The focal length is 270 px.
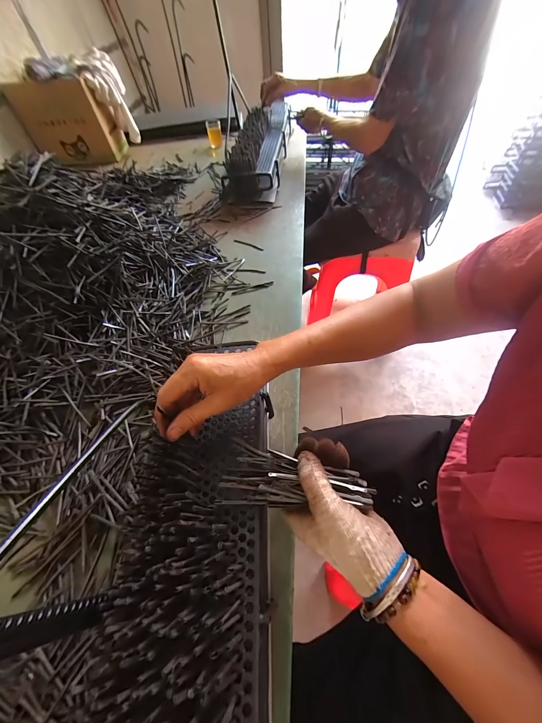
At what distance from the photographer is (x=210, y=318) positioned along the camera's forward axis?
0.554 meters

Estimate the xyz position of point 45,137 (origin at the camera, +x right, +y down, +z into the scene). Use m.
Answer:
(-0.877, -0.870, 1.041)

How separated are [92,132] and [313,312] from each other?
1110 millimetres

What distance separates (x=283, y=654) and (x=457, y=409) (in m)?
1.095

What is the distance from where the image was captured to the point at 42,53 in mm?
1118

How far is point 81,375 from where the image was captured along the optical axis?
0.473m

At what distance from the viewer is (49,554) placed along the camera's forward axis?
0.342 metres

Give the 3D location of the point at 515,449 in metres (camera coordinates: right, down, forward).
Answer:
(0.203, 0.073, 0.222)

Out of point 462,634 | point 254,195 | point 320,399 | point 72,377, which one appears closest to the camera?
point 462,634

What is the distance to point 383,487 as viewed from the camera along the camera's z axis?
0.389 meters

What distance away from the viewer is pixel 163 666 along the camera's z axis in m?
0.203

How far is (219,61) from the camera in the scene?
1.426 metres

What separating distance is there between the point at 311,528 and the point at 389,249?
872mm

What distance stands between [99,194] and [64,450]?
0.685m

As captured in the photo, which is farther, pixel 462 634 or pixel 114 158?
pixel 114 158

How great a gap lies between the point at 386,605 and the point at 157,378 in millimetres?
425

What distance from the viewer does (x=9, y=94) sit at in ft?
3.062

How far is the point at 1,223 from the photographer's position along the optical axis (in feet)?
1.776

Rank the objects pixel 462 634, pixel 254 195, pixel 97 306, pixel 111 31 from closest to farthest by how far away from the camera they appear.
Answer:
pixel 462 634, pixel 97 306, pixel 254 195, pixel 111 31

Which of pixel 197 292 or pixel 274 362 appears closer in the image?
pixel 274 362

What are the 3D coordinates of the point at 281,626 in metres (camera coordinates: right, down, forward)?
(0.011, 0.279, 0.282)

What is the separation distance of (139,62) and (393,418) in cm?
220.4

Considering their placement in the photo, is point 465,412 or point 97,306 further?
point 465,412
